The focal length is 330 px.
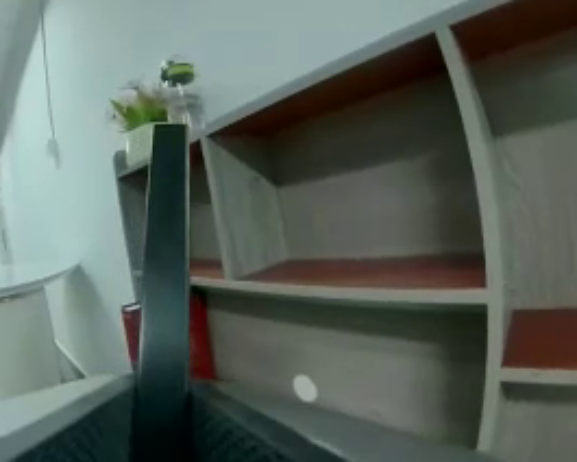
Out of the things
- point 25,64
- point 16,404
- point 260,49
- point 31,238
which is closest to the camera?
point 16,404

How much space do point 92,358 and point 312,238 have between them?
1.363 meters

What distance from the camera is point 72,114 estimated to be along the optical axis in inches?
40.47

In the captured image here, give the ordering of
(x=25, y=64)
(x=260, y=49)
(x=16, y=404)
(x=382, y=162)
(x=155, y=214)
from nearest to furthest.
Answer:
(x=16, y=404), (x=155, y=214), (x=382, y=162), (x=260, y=49), (x=25, y=64)

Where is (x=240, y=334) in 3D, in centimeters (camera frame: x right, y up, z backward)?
(-8.6, -20.3, -63.5)

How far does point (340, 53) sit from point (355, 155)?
0.137 metres

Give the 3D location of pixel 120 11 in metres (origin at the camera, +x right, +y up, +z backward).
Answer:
(-0.428, 0.620, -0.714)

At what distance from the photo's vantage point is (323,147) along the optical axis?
18.34 inches

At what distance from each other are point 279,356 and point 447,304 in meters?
0.371

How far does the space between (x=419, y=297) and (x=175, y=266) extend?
24.3 centimetres

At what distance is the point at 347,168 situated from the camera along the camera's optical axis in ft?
1.483

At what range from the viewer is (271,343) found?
23.28 inches

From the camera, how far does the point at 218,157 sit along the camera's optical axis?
17.11 inches

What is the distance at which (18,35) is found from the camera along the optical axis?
148.0 centimetres

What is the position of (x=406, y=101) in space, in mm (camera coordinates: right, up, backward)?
(146, 149, -389)

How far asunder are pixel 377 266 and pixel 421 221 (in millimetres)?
75

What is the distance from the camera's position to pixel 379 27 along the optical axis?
38.1cm

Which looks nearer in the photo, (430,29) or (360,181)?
(430,29)

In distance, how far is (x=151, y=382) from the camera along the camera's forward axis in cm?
9.5

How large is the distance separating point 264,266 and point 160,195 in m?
0.382

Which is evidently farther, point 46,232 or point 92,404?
point 46,232

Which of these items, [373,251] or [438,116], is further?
[373,251]

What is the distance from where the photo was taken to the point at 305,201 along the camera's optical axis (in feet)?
1.643
